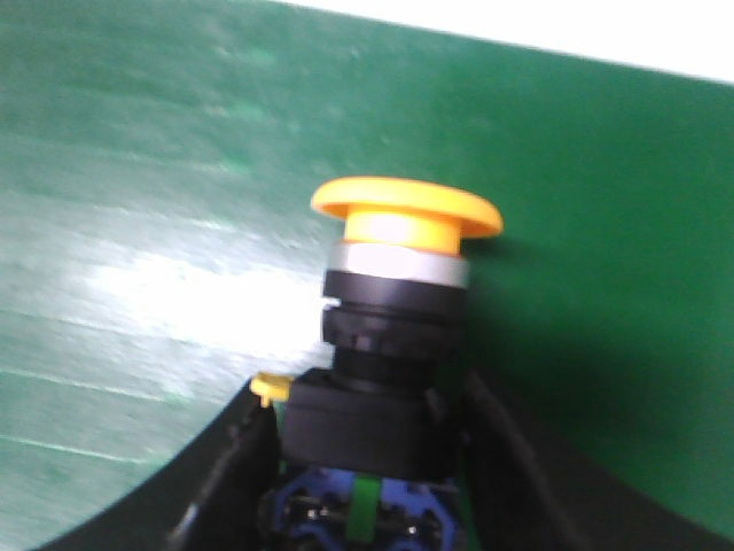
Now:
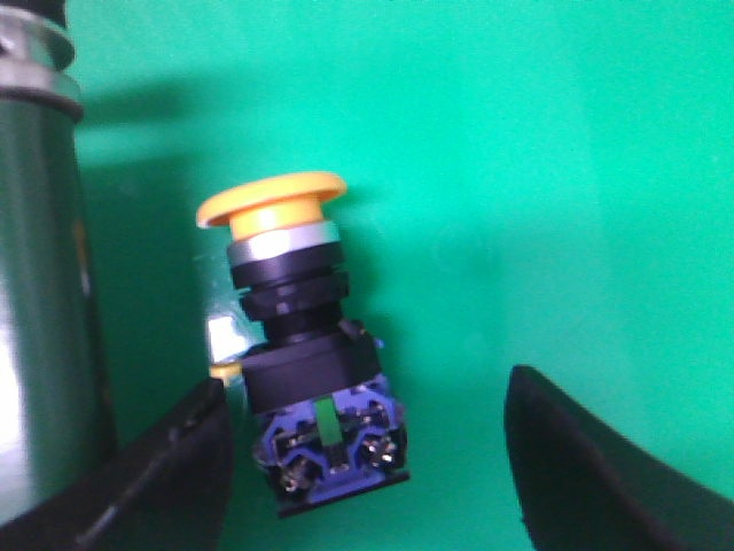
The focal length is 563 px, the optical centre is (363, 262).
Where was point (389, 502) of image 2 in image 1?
out of view
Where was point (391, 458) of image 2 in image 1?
out of view
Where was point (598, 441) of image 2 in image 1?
on the gripper
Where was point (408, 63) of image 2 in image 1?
out of view
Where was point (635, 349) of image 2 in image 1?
out of view
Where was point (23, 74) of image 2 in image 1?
out of view
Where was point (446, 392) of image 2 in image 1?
out of view
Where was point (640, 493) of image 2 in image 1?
on the gripper
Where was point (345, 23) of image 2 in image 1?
out of view
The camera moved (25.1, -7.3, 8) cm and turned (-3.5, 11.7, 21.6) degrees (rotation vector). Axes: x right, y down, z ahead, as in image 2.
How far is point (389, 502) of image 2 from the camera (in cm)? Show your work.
Same point in image 1: out of view, so can't triangulate
Depth by eye ≈ 16.1 cm
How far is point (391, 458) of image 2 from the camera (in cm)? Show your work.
Same point in image 1: out of view, so can't triangulate
Depth by eye ≈ 13.6 cm
